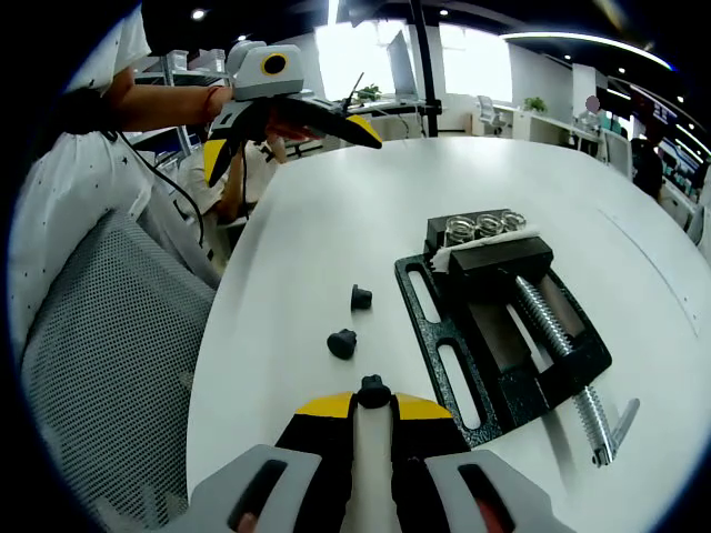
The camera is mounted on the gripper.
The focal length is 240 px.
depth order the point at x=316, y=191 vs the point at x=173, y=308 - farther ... point at x=316, y=191
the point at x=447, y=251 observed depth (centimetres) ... 14.2
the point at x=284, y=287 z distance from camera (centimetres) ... 20.5
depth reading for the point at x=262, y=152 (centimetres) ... 79.7
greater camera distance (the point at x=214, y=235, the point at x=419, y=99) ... point at x=214, y=235
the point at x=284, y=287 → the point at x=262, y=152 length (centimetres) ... 87.8
